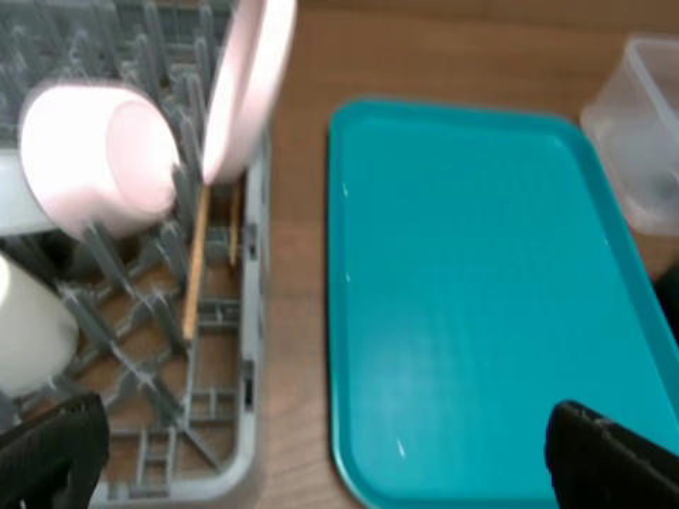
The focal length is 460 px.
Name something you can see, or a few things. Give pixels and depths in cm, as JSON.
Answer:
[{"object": "chopsticks", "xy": [197, 266], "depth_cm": 35.2}]

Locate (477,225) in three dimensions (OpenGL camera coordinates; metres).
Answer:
(0.137, 0.029, -0.461)

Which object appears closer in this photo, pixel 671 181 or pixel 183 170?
pixel 183 170

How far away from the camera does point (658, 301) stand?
42.6 centimetres

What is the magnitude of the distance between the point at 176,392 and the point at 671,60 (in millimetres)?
605

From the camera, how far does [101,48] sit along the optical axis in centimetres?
47.3

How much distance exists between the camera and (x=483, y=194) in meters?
0.48

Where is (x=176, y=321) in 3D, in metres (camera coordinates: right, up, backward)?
(-0.120, -0.049, -0.334)

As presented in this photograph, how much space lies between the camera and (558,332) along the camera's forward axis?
409mm

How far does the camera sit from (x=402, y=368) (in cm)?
37.2

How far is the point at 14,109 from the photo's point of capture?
0.42m

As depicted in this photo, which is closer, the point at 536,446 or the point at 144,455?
the point at 144,455

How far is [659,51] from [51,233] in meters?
0.62

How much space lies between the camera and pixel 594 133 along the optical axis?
1.797 ft

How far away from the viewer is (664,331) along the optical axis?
0.41 m

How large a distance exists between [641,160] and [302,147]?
1.155ft

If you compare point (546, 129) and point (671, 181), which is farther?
point (546, 129)

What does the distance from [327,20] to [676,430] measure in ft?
1.96
